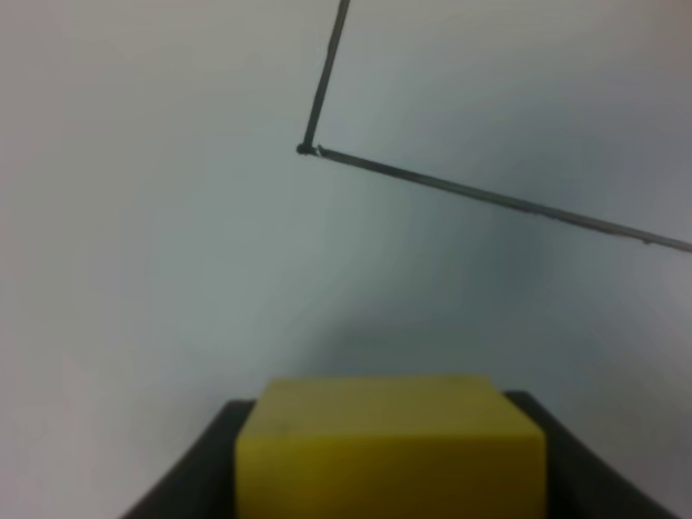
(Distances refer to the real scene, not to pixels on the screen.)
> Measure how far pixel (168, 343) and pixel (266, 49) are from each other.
It comes to 8.2 cm.
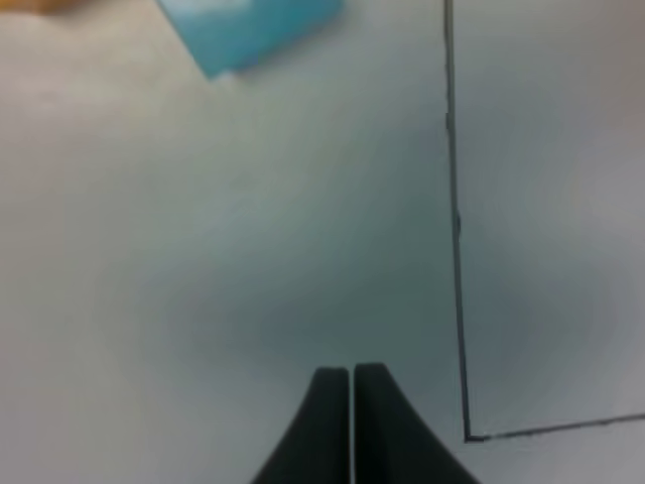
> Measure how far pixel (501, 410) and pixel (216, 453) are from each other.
It comes to 10.5 cm.
